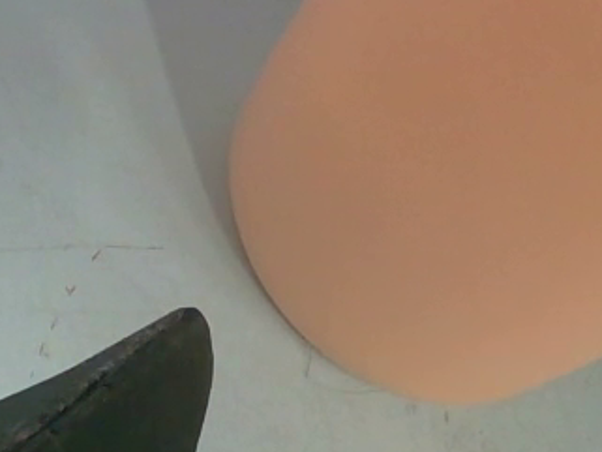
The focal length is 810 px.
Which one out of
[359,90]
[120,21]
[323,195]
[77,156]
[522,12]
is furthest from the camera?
[120,21]

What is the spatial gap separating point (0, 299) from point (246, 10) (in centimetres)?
22.1

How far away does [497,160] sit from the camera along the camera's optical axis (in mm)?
250

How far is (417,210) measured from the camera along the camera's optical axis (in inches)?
11.02

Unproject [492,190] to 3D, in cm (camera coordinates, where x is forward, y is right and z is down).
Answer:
(25.7, 6.3, -1.2)

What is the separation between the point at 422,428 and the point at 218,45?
0.723ft

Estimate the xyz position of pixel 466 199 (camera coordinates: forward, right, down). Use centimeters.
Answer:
(26.5, 5.6, -0.9)

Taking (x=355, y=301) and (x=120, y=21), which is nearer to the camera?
(x=355, y=301)

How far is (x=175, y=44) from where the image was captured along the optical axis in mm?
416

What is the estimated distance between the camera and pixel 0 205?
1.067 feet

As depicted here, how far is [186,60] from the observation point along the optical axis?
0.414 meters

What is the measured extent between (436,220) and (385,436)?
0.416 feet

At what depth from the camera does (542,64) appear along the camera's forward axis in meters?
0.227

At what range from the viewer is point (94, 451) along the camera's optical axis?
10.6cm

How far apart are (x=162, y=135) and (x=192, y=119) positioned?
0.020 metres

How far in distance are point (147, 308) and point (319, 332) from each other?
0.071 meters

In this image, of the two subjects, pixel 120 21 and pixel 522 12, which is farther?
pixel 120 21

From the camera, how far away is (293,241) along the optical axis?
0.332 meters

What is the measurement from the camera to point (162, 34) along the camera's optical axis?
41.5 cm

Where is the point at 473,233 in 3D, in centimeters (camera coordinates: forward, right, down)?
(27.0, 5.9, 0.3)

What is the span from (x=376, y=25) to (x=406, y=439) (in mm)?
191

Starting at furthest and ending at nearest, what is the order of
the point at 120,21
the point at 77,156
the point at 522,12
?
the point at 120,21 → the point at 77,156 → the point at 522,12

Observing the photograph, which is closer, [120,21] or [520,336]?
[520,336]
